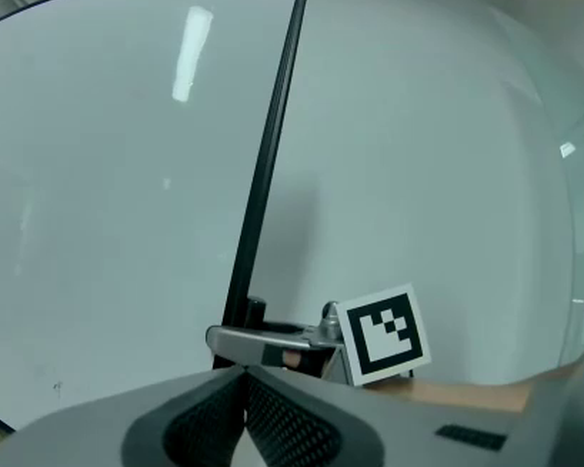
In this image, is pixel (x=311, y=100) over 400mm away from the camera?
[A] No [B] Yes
B

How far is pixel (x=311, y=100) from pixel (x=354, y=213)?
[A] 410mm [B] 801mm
A

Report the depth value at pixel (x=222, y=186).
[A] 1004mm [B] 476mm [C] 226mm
C

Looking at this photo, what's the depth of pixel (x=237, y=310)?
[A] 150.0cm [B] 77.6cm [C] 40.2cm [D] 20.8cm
D

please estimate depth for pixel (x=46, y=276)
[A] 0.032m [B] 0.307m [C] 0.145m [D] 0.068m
C

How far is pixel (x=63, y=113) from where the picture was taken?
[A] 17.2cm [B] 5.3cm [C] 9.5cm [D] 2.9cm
A

